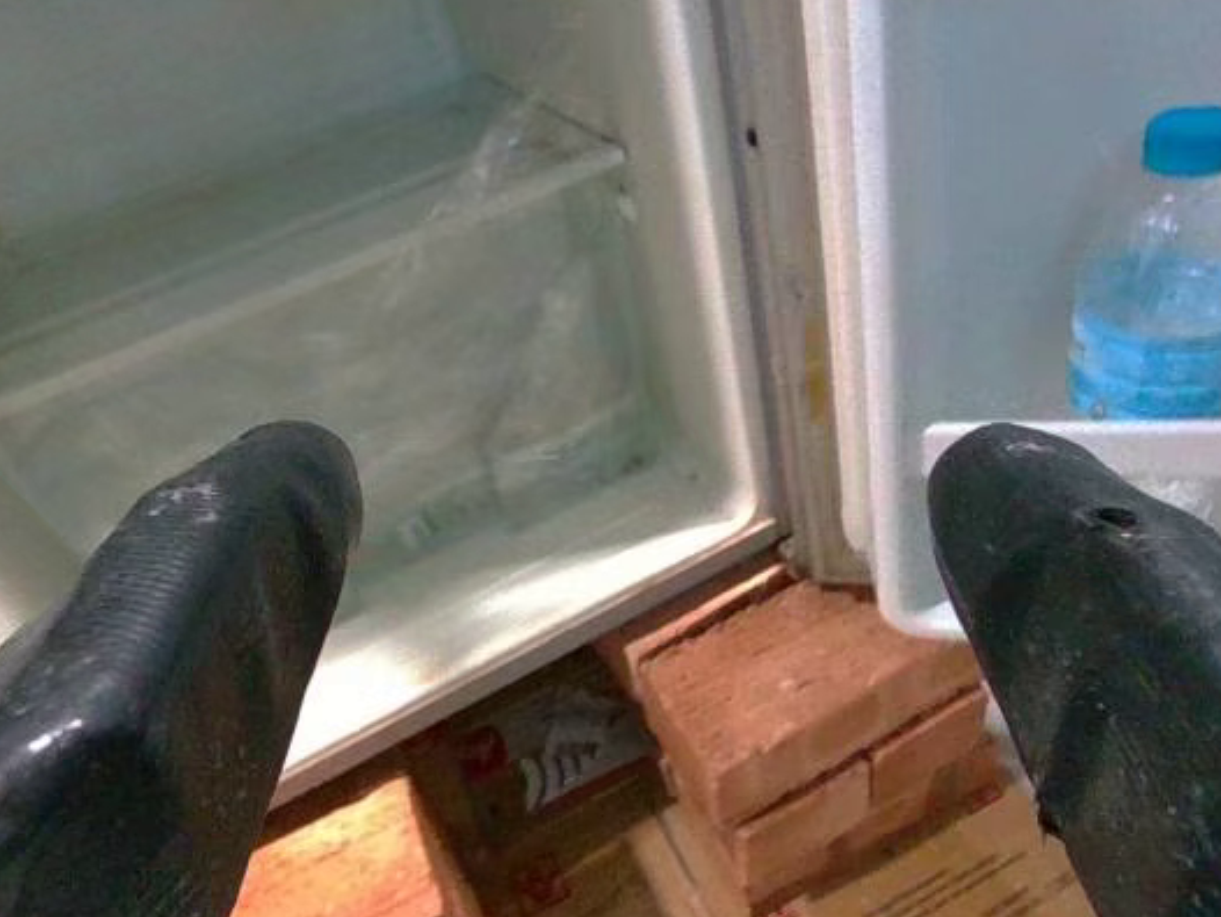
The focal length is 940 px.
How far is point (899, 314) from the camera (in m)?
0.35
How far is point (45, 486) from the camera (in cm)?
47.1
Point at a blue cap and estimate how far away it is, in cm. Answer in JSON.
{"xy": [1189, 140], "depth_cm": 31.6}
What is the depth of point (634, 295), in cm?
57.9
